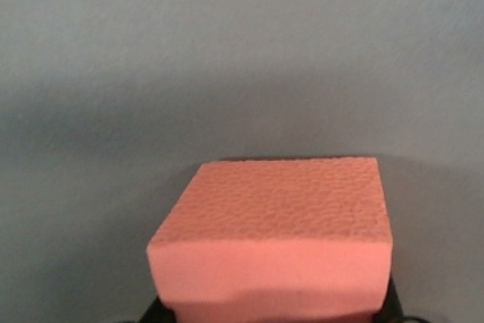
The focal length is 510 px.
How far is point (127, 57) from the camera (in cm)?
18.3
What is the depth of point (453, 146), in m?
0.180
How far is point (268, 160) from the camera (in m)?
0.184
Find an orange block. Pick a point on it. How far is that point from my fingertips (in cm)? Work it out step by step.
Where the fingertips would meet: pixel (283, 280), depth ≈ 16.4 cm
Orange block: pixel (271, 251), depth ≈ 11.9 cm
Ahead = object depth - fingertip depth = 11.9 - 16.4 = -4.5 cm
Right of the fingertips ≈ 0.0 cm
Down from the fingertips ≈ -2.3 cm
Straight-line distance = sqrt(ahead^2 + right^2 + down^2) = sqrt((-4.5)^2 + 0.0^2 + (-2.3)^2) = 5.1 cm
